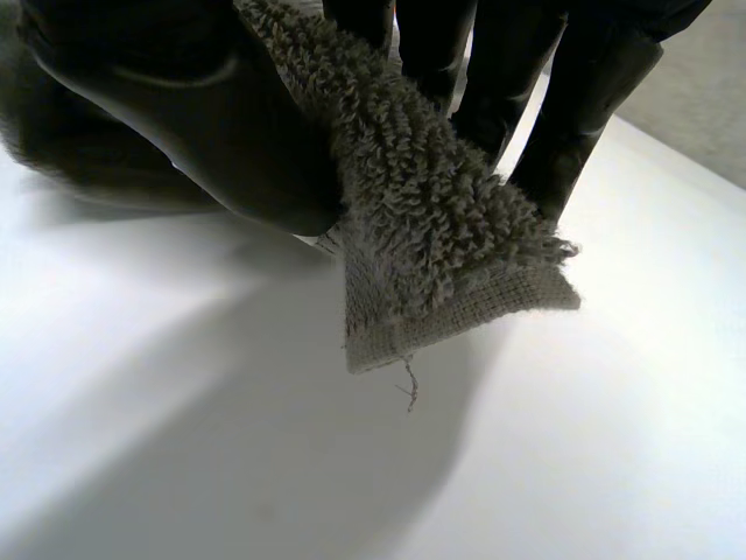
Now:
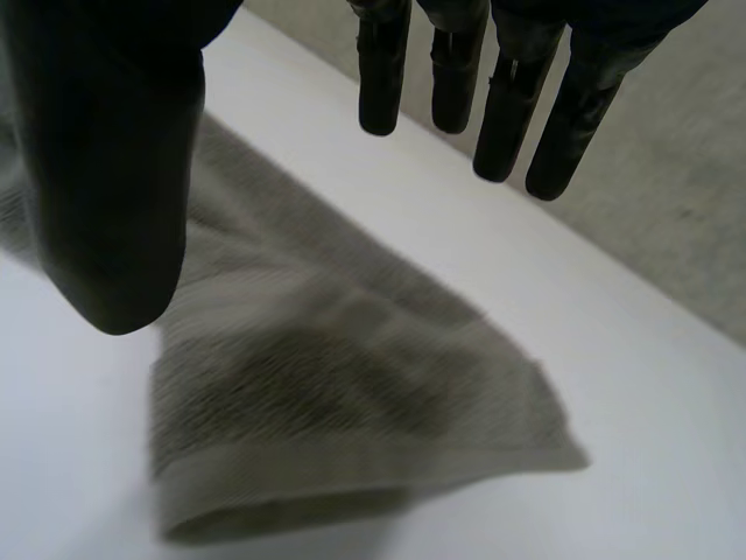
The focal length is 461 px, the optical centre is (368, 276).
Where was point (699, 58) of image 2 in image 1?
out of view
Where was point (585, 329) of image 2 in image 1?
[672, 221]
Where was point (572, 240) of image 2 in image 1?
[642, 138]
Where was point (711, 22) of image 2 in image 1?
out of view
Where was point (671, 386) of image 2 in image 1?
out of view
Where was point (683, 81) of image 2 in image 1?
out of view
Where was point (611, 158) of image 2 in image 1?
[689, 39]
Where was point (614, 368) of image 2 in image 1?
[709, 259]
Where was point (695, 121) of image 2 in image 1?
out of view
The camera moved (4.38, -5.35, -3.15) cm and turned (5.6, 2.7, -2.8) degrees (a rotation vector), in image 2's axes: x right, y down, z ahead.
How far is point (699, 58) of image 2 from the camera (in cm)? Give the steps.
Match in image 1: out of view, so can't triangulate
Depth ~ 56.9 cm
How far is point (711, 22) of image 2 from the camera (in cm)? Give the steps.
Match in image 1: out of view, so can't triangulate
Depth ~ 55.4 cm
